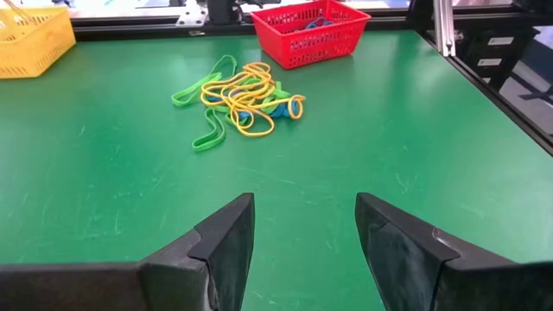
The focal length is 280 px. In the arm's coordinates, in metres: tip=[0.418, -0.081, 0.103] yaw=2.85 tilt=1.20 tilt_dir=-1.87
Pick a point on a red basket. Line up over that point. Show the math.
Red basket: at (298, 47)
Spot straight below the gripper: (294, 309)
Offset right in the image ≈ 0.017 m
Offset up in the image ≈ 0.320 m
Image right, in the arm's axes = (cos(yaw), sin(yaw)) = (cos(2.85), sin(2.85)) = (-0.958, 0.287)
Image up, in the arm's axes = (-sin(yaw), cos(yaw)) = (-0.287, -0.958)
Move = offset right * image right + offset up * image up = 0.017 * (-0.958, 0.287) + 0.320 * (-0.287, -0.958) = (-0.108, -0.302) m
Target = tip + move = (0.418, -0.081) + (-0.108, -0.302) = (0.310, -0.383) m
Distance to move = sqrt((-0.108)^2 + (-0.302)^2) = 0.321 m
Lined up before moving (within 0.02 m)? 0.321 >= 0.02, so no
